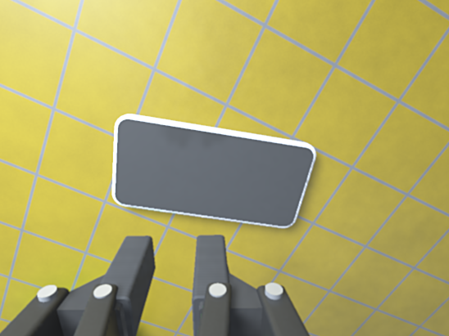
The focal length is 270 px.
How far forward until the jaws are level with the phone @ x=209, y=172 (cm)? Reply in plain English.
Counting only the direction the gripper points, the phone @ x=209, y=172 is ahead of the jaw tips by 10.1 centimetres.

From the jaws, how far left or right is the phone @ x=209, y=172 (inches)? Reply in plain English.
For the fingers to line up with the phone @ x=209, y=172, the hand should shift 0.5 inches right.

